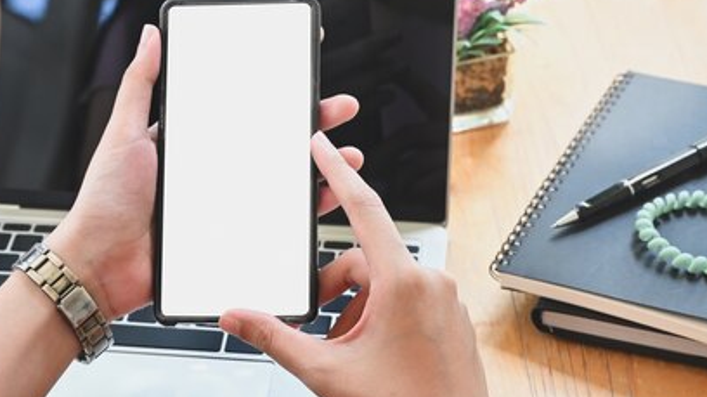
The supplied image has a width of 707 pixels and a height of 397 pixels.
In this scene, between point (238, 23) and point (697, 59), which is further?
point (697, 59)

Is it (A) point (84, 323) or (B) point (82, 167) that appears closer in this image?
(A) point (84, 323)

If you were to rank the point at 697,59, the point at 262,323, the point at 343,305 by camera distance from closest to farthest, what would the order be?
the point at 262,323 < the point at 343,305 < the point at 697,59

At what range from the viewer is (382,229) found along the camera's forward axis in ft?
2.33

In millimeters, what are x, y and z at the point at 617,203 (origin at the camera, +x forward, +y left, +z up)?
(889, -195, -4)

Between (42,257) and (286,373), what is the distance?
0.18 m

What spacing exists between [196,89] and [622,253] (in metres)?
0.32

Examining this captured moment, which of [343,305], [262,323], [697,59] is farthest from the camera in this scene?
[697,59]

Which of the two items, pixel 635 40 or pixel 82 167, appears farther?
pixel 635 40

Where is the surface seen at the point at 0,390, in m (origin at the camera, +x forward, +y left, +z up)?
(0.73, 0.22, -0.12)

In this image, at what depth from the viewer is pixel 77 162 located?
0.94 m

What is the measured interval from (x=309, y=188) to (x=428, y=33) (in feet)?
0.58

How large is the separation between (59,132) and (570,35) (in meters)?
0.49

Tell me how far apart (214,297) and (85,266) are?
9 centimetres

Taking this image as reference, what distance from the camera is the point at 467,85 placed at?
3.36ft

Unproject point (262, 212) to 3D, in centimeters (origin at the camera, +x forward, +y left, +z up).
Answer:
(78, 6, -1)

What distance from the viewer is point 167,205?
787mm

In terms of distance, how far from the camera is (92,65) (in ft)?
3.04

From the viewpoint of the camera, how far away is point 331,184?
0.74 metres

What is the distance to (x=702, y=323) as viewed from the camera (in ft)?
2.62

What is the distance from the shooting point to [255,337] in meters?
0.71

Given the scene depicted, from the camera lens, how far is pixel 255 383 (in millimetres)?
806

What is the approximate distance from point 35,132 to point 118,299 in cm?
20
